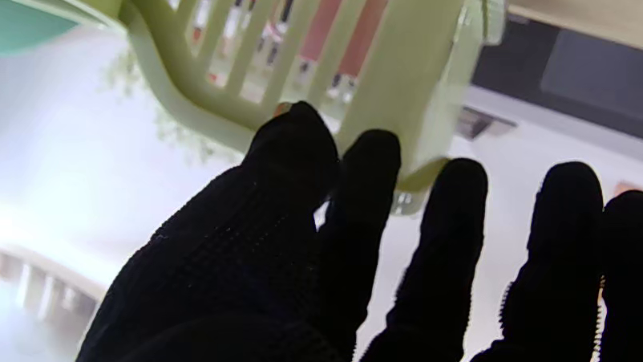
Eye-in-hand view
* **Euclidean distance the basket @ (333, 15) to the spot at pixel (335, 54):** 0.02 metres
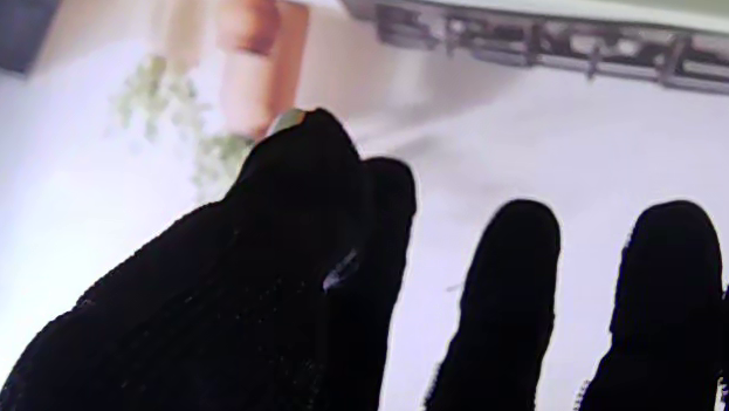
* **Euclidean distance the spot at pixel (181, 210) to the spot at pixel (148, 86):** 0.13 metres
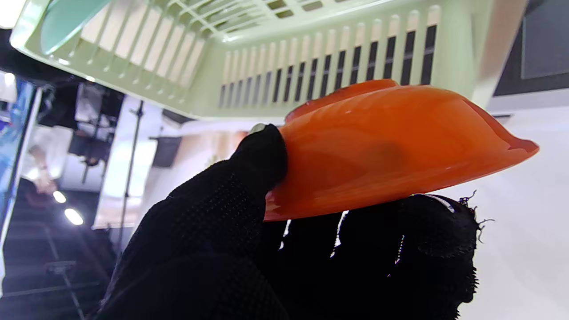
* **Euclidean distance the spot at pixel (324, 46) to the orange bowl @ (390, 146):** 0.30 metres
